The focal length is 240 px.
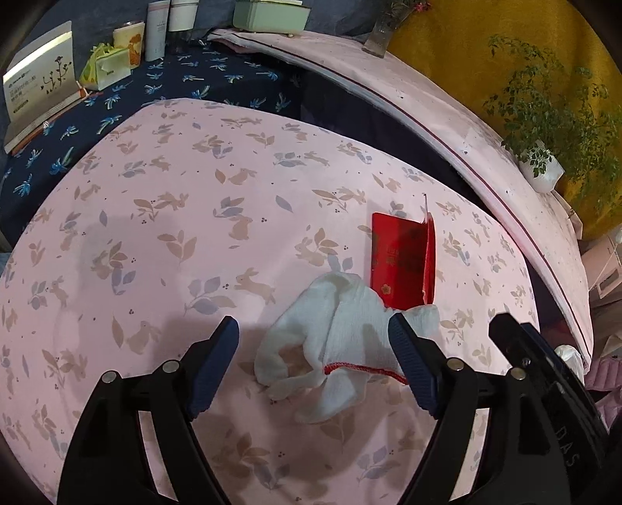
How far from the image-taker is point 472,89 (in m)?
0.62

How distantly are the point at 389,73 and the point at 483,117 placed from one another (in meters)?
0.49

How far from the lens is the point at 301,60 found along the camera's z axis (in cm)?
38.5

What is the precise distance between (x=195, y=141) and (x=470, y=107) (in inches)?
40.13

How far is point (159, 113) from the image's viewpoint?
237 mm

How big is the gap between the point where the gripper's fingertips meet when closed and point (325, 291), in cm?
1.6

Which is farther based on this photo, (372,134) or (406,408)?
(372,134)

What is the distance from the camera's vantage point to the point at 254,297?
0.15 meters

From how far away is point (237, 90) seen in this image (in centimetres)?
37.6

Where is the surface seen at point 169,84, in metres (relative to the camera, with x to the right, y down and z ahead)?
(-0.276, -0.326, 0.316)

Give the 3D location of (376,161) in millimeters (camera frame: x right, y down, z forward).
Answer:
(78, -110, 269)

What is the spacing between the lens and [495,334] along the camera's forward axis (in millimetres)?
104

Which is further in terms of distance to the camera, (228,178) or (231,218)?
(228,178)

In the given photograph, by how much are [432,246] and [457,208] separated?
16.3 centimetres

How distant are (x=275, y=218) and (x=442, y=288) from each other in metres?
0.16

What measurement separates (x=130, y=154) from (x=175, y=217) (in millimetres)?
122

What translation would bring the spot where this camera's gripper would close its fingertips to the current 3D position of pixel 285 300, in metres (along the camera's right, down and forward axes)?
(-0.017, -0.004, 0.023)

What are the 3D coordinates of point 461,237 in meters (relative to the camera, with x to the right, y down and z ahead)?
(0.182, -0.017, 0.249)

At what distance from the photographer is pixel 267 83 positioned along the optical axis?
428 mm

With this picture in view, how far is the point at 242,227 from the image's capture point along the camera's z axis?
0.571 ft

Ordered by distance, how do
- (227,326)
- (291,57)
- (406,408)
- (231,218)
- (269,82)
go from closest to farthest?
(227,326) < (406,408) < (231,218) < (291,57) < (269,82)

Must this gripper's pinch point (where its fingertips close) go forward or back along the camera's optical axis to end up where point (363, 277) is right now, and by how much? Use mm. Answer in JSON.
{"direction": "forward", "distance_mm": 49}

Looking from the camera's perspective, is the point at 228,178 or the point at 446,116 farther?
the point at 446,116

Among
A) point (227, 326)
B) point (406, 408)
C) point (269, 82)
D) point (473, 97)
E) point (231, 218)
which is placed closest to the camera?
point (227, 326)

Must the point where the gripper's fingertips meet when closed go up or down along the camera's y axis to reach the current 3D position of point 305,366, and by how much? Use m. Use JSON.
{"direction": "down", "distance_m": 0.035}

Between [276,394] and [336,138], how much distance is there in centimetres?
27.8

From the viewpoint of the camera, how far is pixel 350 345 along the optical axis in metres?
0.12
